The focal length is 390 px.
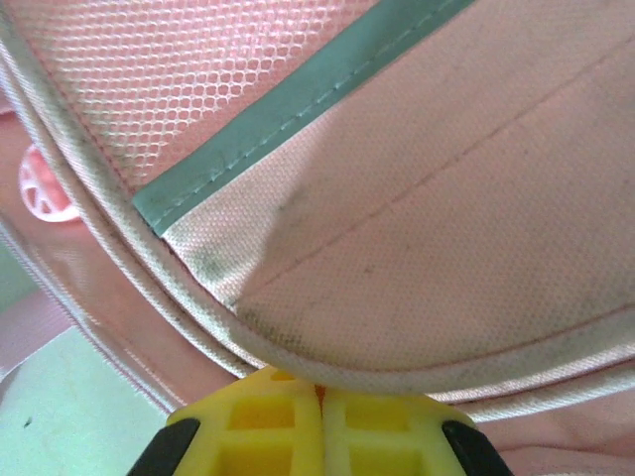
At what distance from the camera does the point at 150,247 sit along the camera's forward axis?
10.2cm

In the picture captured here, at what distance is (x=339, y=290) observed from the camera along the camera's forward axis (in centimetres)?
9.6

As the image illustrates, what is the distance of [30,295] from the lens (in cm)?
17.6

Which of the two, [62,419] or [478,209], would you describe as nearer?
[478,209]

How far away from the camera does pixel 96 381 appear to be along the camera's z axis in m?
0.178

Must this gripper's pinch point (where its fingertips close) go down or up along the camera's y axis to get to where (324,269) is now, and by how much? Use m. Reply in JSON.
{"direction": "up", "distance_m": 0.026}

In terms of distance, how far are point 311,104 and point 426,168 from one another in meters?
0.031

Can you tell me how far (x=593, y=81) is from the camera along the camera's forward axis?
87 mm

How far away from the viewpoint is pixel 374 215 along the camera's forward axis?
0.314 ft

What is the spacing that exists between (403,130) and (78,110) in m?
0.084

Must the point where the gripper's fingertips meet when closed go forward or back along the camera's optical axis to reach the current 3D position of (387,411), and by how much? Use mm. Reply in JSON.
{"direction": "back", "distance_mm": 24}

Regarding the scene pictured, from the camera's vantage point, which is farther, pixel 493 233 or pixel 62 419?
pixel 62 419

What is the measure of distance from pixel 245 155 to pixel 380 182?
0.034 metres

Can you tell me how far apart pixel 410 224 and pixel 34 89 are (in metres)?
0.101

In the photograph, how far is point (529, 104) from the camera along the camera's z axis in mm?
90

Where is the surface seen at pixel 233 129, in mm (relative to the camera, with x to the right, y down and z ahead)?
(-20, -27, 97)

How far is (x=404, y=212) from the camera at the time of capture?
0.306 ft

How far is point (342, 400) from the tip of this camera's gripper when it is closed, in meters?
0.024

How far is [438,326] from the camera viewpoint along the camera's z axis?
9.0cm

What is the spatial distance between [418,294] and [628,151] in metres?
0.055

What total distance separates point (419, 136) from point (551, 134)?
30 mm

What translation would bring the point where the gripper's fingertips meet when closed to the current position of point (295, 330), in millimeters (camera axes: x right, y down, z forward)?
(-6, -11, 1)

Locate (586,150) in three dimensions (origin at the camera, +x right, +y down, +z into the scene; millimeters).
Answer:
(61, -20, 87)

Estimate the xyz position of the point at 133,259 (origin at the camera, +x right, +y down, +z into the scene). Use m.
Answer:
(-0.051, 0.006, 0.108)

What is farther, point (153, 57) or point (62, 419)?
point (62, 419)
